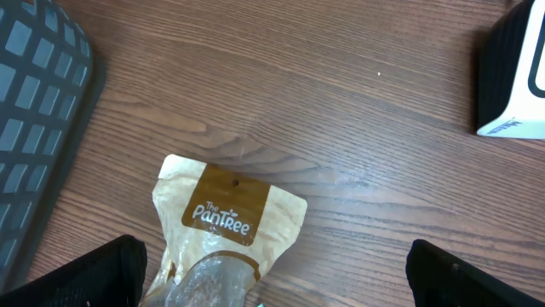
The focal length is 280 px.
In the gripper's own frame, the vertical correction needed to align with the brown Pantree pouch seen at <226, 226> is 3.8 inches down.
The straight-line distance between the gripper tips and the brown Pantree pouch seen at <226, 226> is 6.4 inches.
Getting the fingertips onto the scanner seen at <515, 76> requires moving 8.2 inches right, 1.1 inches up and 6.7 inches forward.
